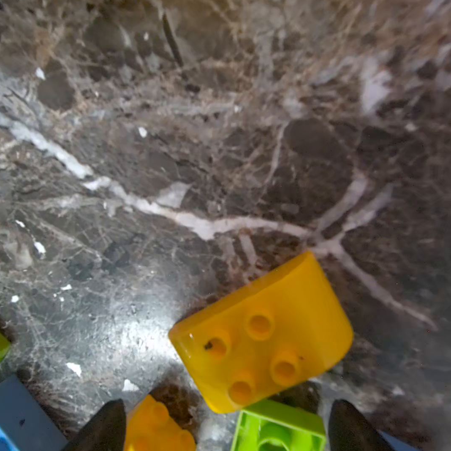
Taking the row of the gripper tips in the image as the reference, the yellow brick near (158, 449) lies below it.
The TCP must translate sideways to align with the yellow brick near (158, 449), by 24 mm to the left.
